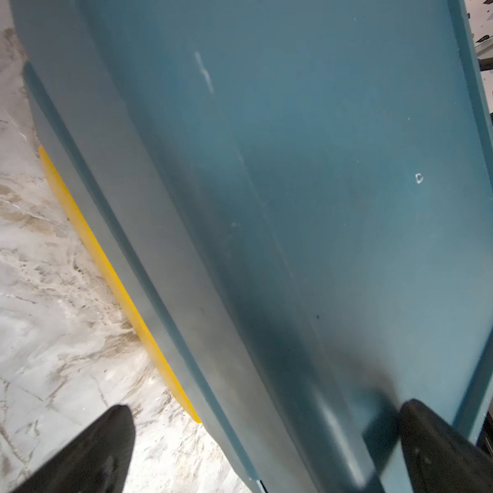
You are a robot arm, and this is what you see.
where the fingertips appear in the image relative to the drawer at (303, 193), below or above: Below
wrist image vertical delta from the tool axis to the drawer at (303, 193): Up 6.9 centimeters
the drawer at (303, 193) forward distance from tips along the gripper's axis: 1.0 centimeters
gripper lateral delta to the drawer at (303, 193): Right 1.0 centimeters
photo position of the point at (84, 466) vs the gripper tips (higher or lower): Lower
